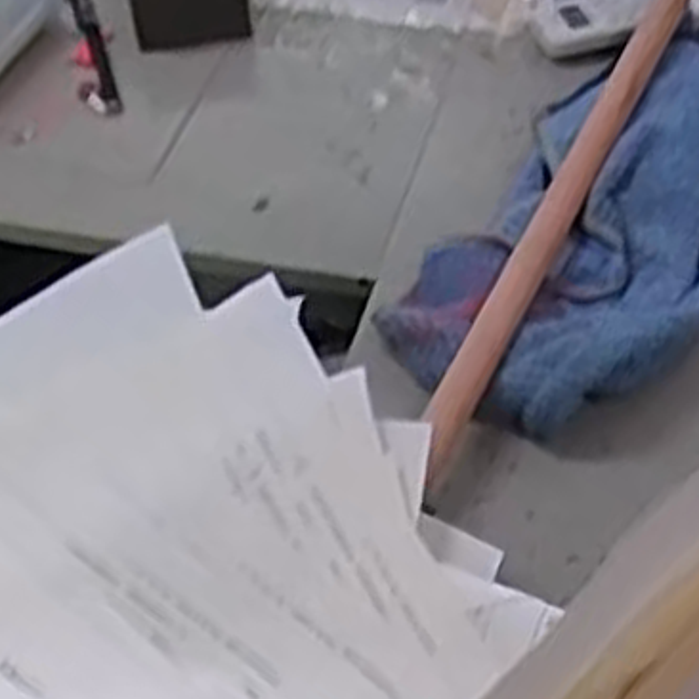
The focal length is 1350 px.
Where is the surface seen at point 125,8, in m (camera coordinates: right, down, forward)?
(-0.153, -0.235, 0.987)

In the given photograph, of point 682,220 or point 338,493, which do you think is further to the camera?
point 682,220

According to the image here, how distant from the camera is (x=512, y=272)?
0.723 m

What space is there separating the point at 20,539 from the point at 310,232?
275 mm

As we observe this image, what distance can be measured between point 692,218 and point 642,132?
0.057m

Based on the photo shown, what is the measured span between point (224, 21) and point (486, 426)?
0.427m

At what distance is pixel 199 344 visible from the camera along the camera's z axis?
658 mm

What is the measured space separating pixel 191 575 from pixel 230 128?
371mm

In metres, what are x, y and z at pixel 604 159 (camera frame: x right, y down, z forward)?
(0.147, -0.109, 0.778)

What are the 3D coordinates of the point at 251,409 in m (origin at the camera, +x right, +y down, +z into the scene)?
(-0.045, 0.028, 0.635)

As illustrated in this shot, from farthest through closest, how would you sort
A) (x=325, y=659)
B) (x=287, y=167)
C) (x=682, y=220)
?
(x=287, y=167)
(x=682, y=220)
(x=325, y=659)

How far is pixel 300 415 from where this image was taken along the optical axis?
0.619 m

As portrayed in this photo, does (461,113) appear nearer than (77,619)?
No

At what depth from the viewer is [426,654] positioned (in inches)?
22.22

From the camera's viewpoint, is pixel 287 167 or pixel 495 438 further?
pixel 287 167

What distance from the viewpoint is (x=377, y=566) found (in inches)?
23.06

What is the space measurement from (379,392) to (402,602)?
0.194 meters

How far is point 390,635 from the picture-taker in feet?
1.886

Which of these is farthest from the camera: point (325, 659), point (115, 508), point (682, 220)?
point (682, 220)

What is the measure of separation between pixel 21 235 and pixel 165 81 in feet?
0.592

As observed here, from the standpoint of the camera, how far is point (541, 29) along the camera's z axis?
3.220 feet

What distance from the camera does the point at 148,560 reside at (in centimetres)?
63.5

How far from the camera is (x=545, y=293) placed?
2.421 ft
